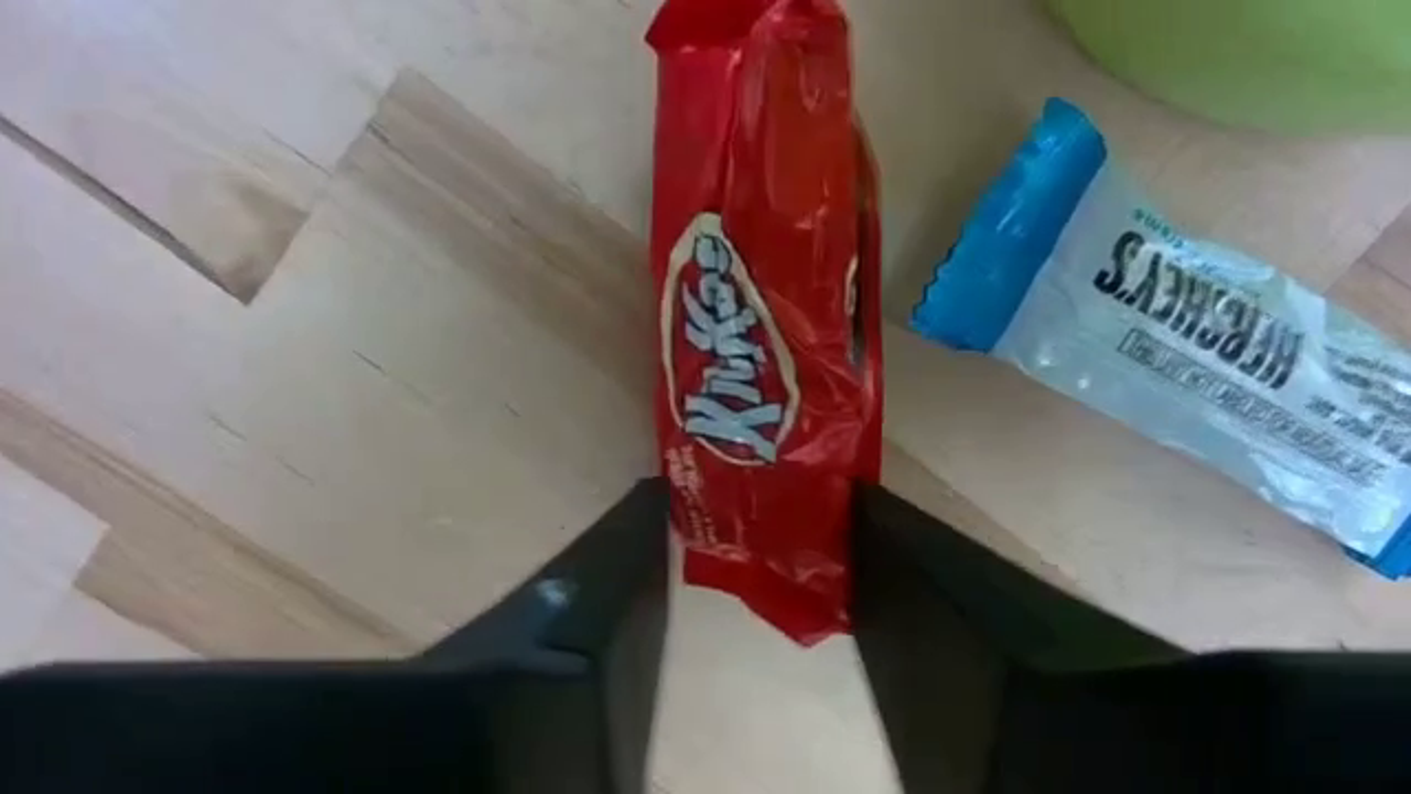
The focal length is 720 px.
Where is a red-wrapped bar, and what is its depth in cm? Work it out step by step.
Pixel: (761, 331)
Endpoints: (657, 325), (880, 318)
Size in the image = sqrt((880 - 657)^2 + (325 - 318)^2) = 223 px
Physical size: about 2.8 cm
Depth = focal length * physical size / size in the image = 720 * 2.8 / 223 = 9.0 cm
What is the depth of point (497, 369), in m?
0.11
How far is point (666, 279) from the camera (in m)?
0.09
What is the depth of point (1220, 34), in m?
0.10
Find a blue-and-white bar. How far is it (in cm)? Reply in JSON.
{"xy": [1191, 331], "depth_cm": 9.7}
